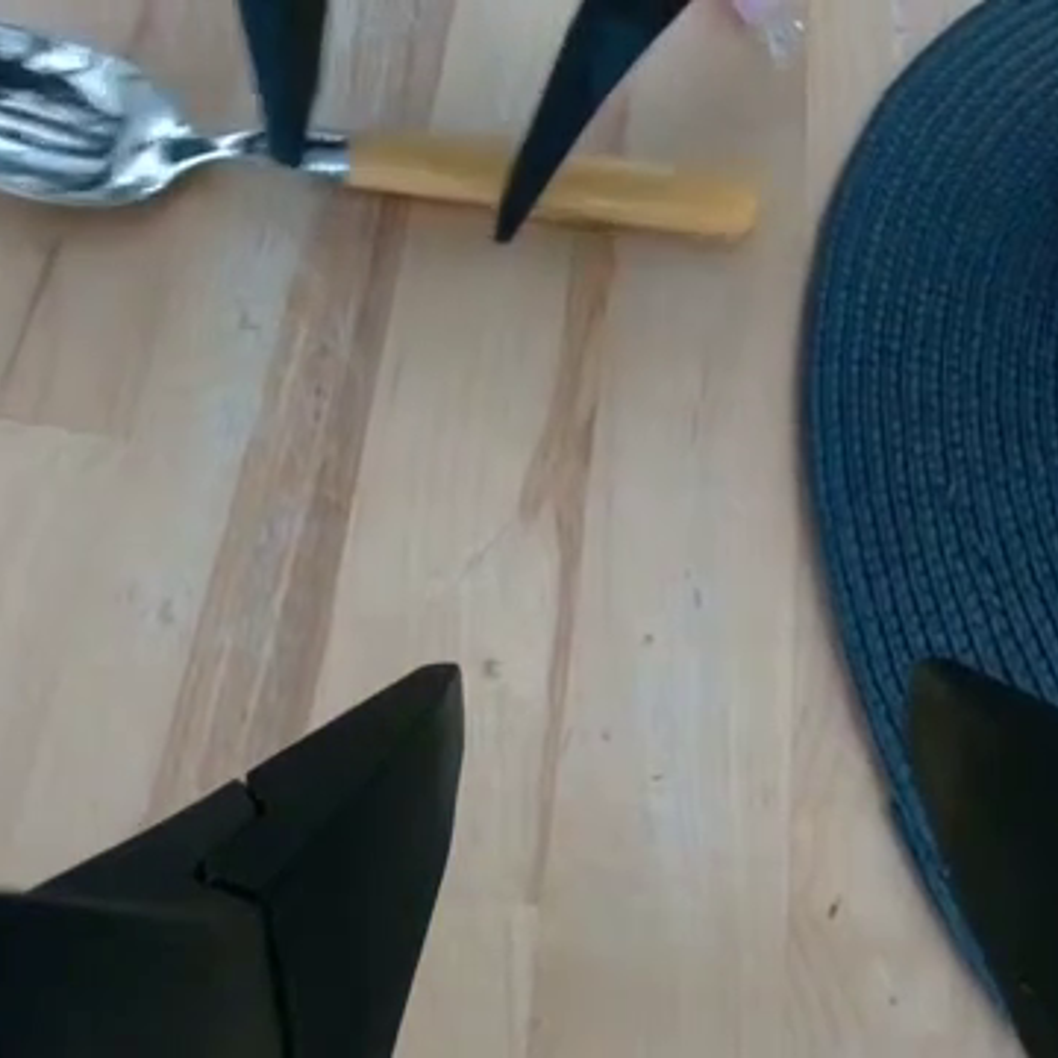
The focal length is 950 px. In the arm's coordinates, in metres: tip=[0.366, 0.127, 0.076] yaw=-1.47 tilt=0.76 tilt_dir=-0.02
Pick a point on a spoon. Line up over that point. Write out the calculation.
Spoon: at (33, 113)
Spot straight below the gripper: (601, 788)
Offset right in the image ≈ -0.119 m
Offset up in the image ≈ 0.128 m
Image right, in the arm's axes = (cos(yaw), sin(yaw)) = (cos(-1.47), sin(-1.47)) = (0.101, -0.995)
Image up, in the arm's axes = (-sin(yaw), cos(yaw)) = (0.995, 0.101)
Move = offset right · image right + offset up · image up = -0.119 · (0.101, -0.995) + 0.128 · (0.995, 0.101) = (0.115, 0.131) m
New position = tip + move = (0.366, 0.127) + (0.115, 0.131) = (0.481, 0.258) m
Length of the move = √(0.115² + 0.131²) = 0.174 m
Lined up already (within 0.02 m)? 0.174 ≥ 0.02, so no
